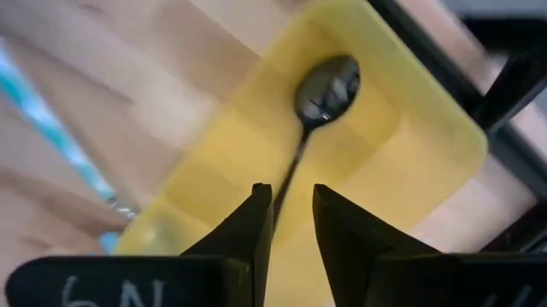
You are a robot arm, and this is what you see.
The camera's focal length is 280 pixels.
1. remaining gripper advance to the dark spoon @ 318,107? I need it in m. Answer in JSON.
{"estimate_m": 0.087}
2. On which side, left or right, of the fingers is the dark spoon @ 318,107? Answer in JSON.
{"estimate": "right"}
